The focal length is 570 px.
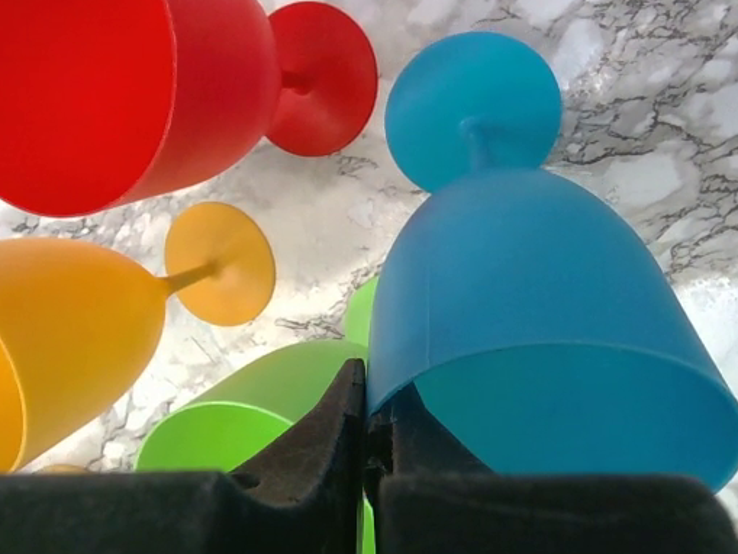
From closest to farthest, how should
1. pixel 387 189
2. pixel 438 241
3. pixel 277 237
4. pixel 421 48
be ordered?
1. pixel 438 241
2. pixel 421 48
3. pixel 387 189
4. pixel 277 237

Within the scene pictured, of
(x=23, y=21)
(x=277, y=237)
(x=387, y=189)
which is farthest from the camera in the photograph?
(x=277, y=237)

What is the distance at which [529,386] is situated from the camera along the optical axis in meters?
0.16

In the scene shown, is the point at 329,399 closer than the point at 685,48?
Yes

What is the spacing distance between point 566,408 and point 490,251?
2.56 inches

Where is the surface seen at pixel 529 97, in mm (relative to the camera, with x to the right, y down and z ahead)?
(69, -77, 244)

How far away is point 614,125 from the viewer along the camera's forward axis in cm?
25.3

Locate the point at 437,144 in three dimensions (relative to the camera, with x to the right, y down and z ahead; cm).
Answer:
(3.1, -6.0, 25.9)

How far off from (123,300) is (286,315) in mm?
120

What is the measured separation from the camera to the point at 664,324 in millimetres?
104

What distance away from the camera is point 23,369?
0.591 feet

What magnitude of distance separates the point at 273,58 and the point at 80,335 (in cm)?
11.5

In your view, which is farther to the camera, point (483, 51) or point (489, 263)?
point (483, 51)

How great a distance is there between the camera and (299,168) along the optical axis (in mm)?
311

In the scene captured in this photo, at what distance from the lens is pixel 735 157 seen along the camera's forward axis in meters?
0.24

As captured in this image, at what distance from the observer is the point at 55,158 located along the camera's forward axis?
7.08 inches

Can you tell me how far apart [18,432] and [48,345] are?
0.06 m

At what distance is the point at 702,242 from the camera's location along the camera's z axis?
0.827 ft

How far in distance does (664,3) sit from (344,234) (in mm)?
182

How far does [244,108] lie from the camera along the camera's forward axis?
173mm

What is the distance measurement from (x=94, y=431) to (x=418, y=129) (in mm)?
323

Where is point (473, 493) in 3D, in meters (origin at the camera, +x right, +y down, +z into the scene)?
(0.006, 0.013, 0.033)

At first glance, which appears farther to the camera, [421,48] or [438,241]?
[421,48]
